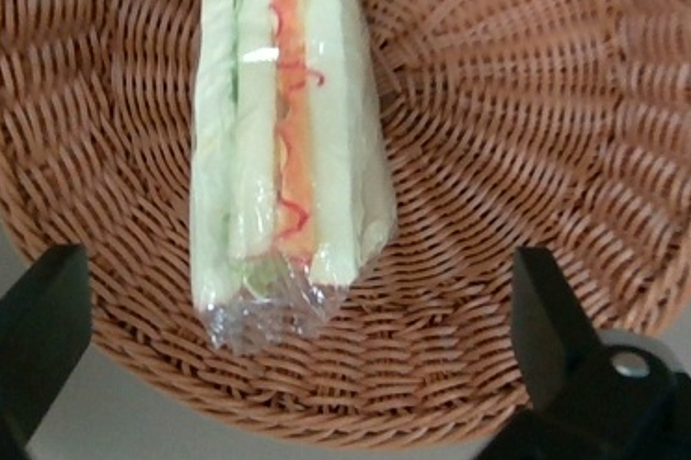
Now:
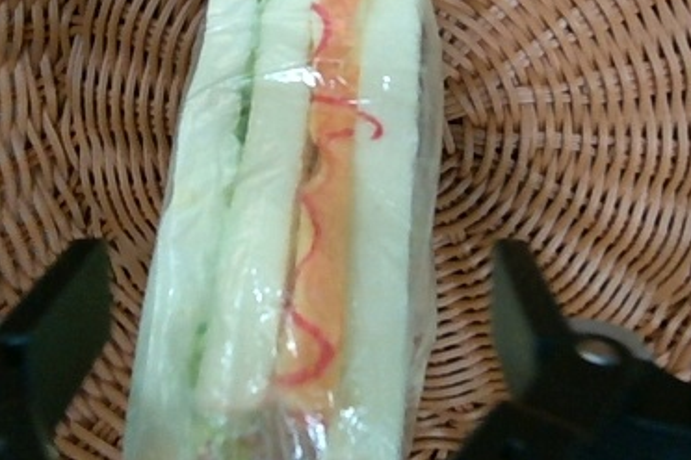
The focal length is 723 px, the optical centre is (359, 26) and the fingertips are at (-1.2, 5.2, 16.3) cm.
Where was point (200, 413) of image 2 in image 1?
[232, 263]
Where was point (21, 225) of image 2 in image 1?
[99, 197]
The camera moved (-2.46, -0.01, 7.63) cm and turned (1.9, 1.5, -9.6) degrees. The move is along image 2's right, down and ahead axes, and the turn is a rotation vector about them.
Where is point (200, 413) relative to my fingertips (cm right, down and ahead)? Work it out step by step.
In image 1: (232, 263)
Lens distortion: small
With the camera's turn undone = (232, 263) rotated by (-1.9, -1.5, 9.6) degrees = (170, 265)
Shift in y = 265 - 413 = -148 px
Pixels from centre = 265 - 26 = 239 px
Depth = (focal length × move down - pixels from centre × move ahead) / shift = (723 × (-0.01) - 239 × 7.63) / (-148) = (-7.23 - 1823.57) / (-148) = -1830.8 / (-148) = 12.4 cm
Right of the camera = (x - centre x) × depth / focal length = (200 - 359) × 12.4 / 723 = -2.7 cm
Down from the camera = (y - centre y) × depth / focal length = (413 - 26) × 12.4 / 723 = 6.6 cm
From the fingertips = (right, down, depth) - fingertips = (-2.7, 6.6, 12.4) - (-1.2, 5.2, 16.3) = (-1.5, 1.4, -3.9) cm
Between the fingers? maybe
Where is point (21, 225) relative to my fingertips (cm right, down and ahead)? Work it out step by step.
In image 1: (99, 197)
Lens distortion: small
With the camera's turn undone = (99, 197) rotated by (-1.9, -1.5, 9.6) degrees = (48, 176)
Shift in y = 176 - 225 = -49 px
Pixels from centre = 176 - 26 = 150 px
Depth = (focal length × move down - pixels from centre × move ahead) / shift = (723 × (-0.01) - 150 × 7.63) / (-49) = (-7.23 - 1144.5) / (-49) = -1151.73 / (-49) = 23.5 cm
Right of the camera = (x - centre x) × depth / focal length = (21 - 359) × 23.5 / 723 = -11.0 cm
Down from the camera = (y - centre y) × depth / focal length = (225 - 26) × 23.5 / 723 = 6.5 cm
From the fingertips = (right, down, depth) - fingertips = (-11.0, 6.5, 23.5) - (-1.2, 5.2, 16.3) = (-9.8, 1.3, 7.2) cm
Between the fingers? no
